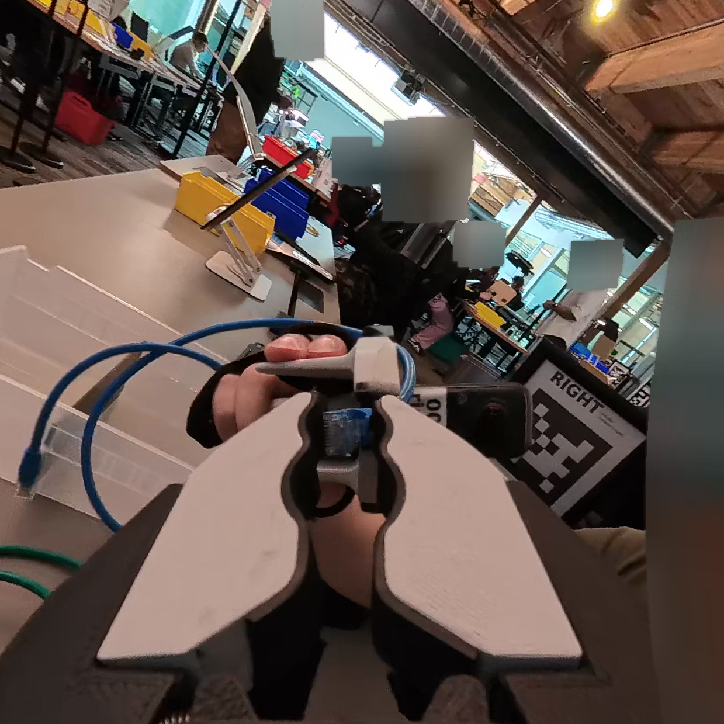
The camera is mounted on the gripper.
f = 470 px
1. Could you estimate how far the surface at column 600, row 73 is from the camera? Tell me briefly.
Approximately 557.6cm.
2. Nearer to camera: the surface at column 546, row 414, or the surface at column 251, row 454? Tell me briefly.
That's the surface at column 251, row 454.
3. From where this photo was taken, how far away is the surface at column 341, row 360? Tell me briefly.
Approximately 17.9cm.
